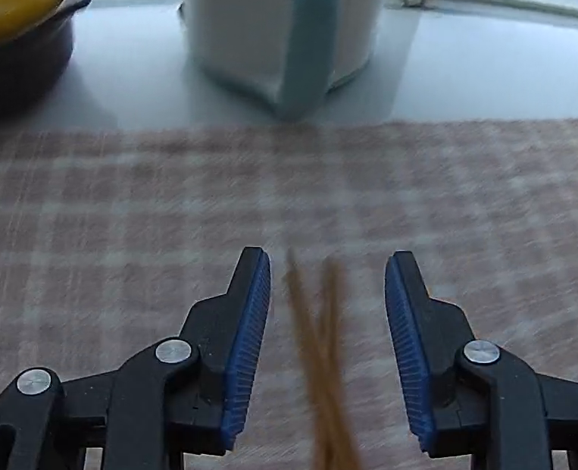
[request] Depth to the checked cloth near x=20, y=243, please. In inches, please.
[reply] 10.3 in.
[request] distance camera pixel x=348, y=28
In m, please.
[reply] 0.315 m.
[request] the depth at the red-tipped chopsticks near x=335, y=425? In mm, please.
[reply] 228 mm.
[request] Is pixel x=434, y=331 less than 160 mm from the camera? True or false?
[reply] True.
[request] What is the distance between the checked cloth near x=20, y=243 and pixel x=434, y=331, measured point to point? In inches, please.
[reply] 10.4 in.
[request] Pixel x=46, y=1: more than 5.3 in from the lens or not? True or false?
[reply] True.
